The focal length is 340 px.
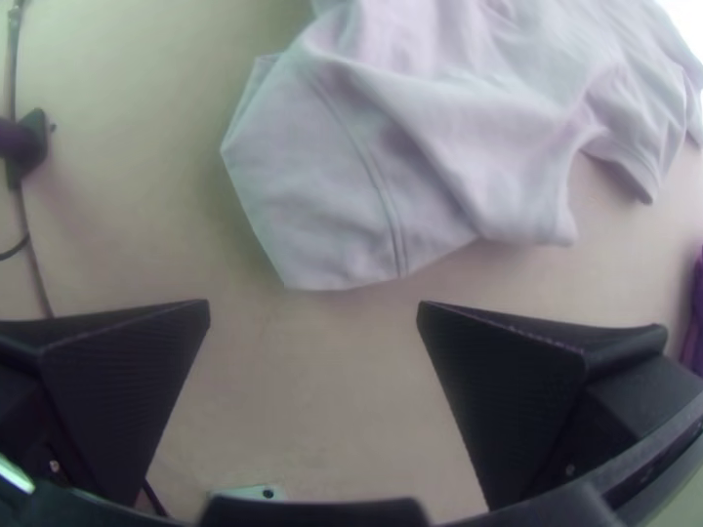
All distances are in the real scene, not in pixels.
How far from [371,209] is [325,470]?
0.176 m

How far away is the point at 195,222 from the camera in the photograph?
0.172 metres

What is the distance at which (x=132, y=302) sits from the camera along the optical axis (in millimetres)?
172

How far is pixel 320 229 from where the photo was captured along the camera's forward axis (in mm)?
152

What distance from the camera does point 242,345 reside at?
0.183m

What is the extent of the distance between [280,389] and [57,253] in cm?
17.5

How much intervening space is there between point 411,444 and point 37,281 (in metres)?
0.286

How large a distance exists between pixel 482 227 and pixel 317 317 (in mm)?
101

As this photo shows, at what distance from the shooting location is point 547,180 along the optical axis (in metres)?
0.171

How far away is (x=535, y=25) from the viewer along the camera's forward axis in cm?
16.5

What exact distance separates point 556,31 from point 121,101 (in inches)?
11.73

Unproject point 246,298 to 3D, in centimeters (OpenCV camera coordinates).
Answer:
(-5.8, 2.0, 18.0)

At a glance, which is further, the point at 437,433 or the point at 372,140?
the point at 437,433

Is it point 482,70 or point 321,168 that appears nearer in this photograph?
point 321,168

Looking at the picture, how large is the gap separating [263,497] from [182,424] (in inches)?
3.17

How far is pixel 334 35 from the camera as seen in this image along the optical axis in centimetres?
14.1

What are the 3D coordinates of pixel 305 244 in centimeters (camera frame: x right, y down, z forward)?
(-2.1, -0.9, 15.5)

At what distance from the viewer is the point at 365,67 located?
12.9cm

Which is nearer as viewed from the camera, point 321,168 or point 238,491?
point 321,168

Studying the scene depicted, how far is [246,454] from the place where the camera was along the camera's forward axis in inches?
7.50

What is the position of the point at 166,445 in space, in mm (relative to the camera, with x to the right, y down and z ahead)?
(-123, 133, 183)
